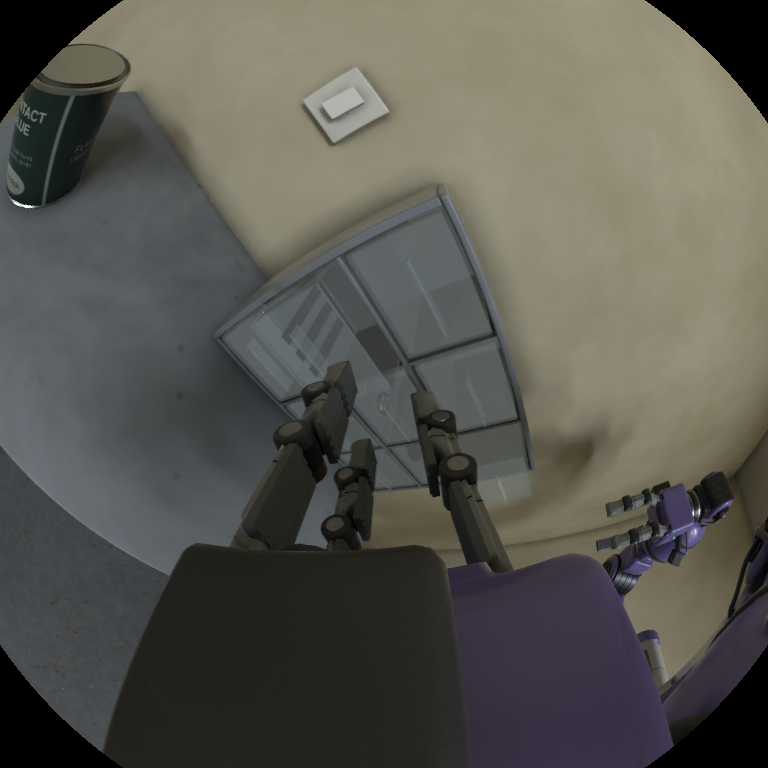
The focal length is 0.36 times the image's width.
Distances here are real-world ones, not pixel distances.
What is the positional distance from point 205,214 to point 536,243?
18.69 inches

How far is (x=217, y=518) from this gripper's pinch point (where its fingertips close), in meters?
0.24

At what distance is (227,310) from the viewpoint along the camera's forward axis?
1.071 feet

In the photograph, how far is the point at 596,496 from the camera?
0.75m

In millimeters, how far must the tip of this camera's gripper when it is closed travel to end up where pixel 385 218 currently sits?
161

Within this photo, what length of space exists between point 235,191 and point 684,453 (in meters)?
1.35

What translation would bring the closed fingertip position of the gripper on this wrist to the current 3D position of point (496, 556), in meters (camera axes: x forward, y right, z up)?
(-0.089, 0.029, -0.023)

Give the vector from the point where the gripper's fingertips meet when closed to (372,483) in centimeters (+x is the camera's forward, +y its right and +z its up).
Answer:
(0.5, -0.9, -3.3)

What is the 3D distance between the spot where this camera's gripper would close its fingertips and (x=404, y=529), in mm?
1214

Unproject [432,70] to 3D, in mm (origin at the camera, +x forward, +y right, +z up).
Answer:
(170, 56, 359)

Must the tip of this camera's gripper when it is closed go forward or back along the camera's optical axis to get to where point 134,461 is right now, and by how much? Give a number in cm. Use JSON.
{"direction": "forward", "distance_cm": 3.0}

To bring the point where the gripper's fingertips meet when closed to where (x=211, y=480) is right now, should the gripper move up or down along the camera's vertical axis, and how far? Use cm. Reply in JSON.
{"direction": "down", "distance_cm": 8.0}

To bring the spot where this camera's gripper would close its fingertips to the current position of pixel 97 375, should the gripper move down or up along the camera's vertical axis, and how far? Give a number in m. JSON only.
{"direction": "up", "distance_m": 0.033}

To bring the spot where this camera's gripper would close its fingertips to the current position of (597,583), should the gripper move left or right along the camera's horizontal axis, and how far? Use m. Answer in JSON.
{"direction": "right", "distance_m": 0.030}

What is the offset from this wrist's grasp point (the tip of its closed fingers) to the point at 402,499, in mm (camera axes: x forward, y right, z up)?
(762, 62, -375)

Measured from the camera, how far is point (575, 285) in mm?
326

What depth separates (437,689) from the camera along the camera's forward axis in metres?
0.01

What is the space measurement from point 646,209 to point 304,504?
0.50 m

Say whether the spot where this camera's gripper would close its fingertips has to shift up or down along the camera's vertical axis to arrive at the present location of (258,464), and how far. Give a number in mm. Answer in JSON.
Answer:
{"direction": "down", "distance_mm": 76}

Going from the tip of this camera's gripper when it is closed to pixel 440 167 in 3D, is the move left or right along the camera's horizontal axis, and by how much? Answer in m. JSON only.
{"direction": "right", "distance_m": 0.066}
